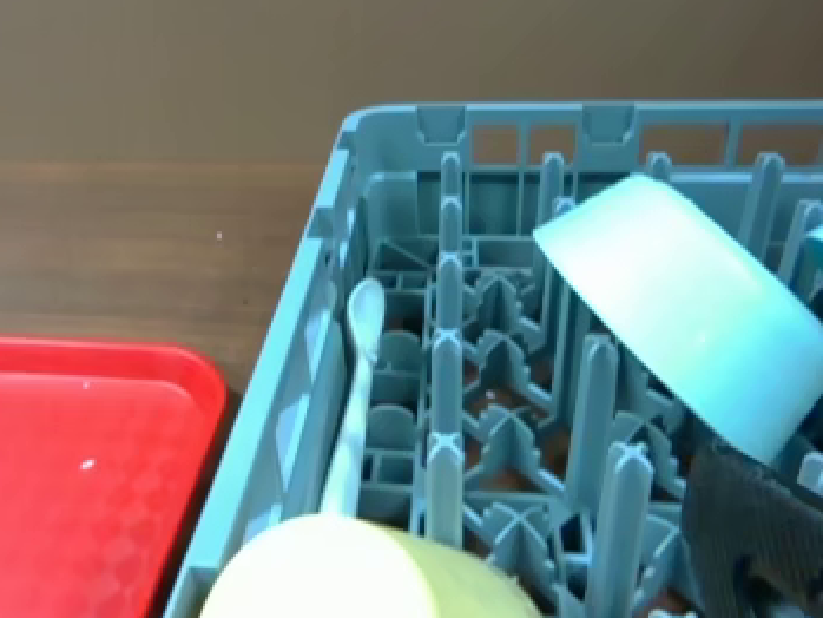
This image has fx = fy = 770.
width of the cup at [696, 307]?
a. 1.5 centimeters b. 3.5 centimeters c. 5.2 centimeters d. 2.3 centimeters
c. 5.2 centimeters
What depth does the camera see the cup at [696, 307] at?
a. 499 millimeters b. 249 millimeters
b. 249 millimeters
